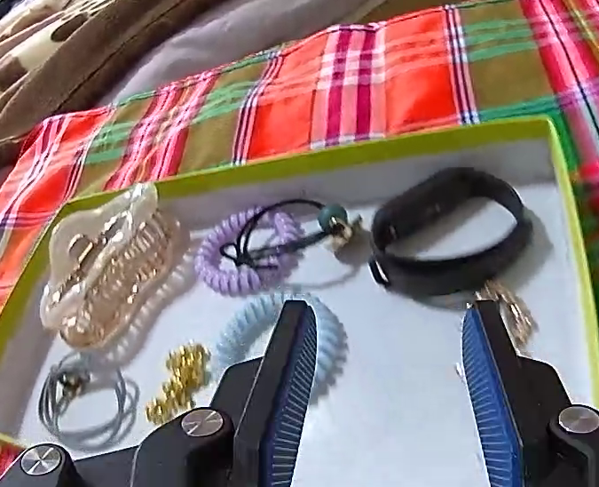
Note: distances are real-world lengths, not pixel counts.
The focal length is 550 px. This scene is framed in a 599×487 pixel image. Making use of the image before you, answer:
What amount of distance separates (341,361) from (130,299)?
11.8 centimetres

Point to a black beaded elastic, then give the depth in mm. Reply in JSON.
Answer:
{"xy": [290, 230], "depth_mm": 256}

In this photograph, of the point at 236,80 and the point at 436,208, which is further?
the point at 236,80

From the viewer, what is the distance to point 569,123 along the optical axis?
23.8 cm

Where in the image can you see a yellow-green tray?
(574,262)

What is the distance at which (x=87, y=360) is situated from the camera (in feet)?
0.856

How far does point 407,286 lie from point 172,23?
51.0 centimetres

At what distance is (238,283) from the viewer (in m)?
0.247

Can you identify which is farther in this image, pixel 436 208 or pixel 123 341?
pixel 123 341

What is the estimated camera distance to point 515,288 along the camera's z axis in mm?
194

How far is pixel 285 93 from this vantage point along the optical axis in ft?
1.107

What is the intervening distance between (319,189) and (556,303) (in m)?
0.121

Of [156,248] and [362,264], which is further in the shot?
[156,248]

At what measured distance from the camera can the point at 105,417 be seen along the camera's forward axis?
232mm

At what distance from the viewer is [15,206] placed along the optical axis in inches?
15.69

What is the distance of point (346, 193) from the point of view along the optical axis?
0.831ft

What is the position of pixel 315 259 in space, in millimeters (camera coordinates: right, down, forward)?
(7, 7, 245)

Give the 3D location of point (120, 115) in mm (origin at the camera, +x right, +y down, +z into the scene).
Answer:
(-151, -102, 429)

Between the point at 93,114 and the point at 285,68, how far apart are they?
198 mm
